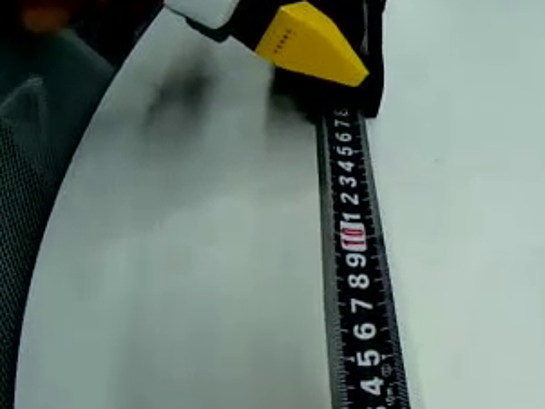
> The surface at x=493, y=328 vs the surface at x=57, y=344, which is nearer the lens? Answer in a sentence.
In this photo, of the surface at x=493, y=328 and the surface at x=57, y=344, the one closer to the camera is the surface at x=493, y=328.
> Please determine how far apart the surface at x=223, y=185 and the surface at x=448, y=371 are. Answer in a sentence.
The estimated distance from the surface at x=448, y=371 to the surface at x=223, y=185 is 0.138 metres.
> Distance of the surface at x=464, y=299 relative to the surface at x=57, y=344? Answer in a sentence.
The estimated distance from the surface at x=464, y=299 to the surface at x=57, y=344 is 0.201 metres.
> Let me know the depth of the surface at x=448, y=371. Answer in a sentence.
Along the camera's viewing axis, the surface at x=448, y=371 is 0.117 metres out.
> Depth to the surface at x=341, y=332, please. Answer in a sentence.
As far as I can tell, the surface at x=341, y=332 is 0.122 metres from the camera.
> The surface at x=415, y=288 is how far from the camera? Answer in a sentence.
The distance from the camera to the surface at x=415, y=288 is 0.139 metres.
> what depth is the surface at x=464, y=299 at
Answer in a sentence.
The distance between the camera and the surface at x=464, y=299 comes out to 0.131 metres.
